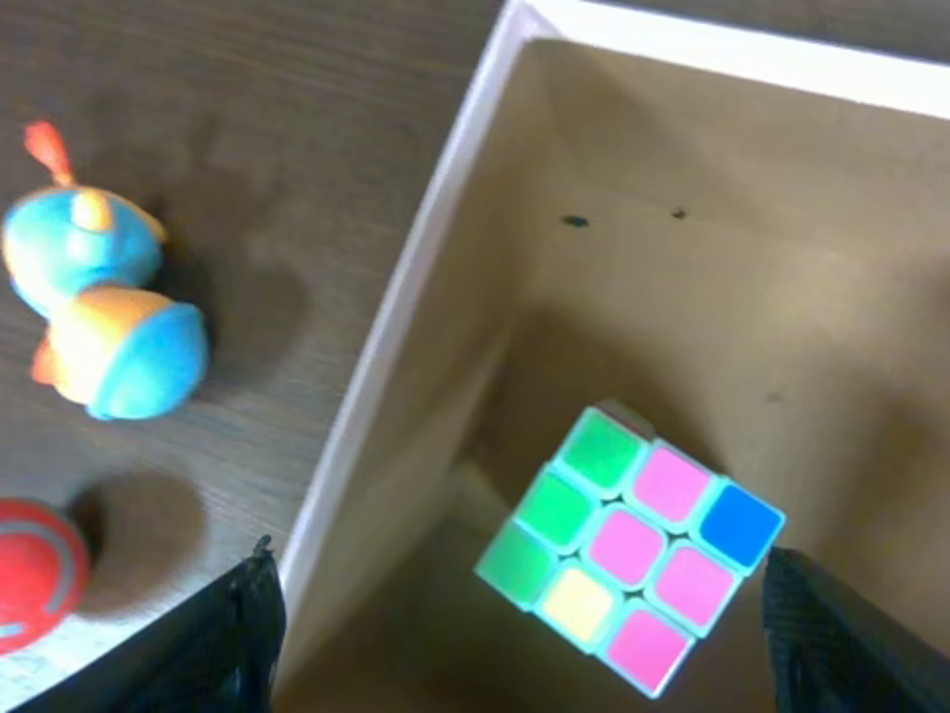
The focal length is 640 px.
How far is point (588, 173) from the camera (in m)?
0.230
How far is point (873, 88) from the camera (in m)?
0.133
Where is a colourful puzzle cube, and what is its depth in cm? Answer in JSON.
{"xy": [636, 537], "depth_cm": 16.2}
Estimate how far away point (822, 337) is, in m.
0.216
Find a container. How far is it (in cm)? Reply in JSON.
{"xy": [780, 238], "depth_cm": 22.1}
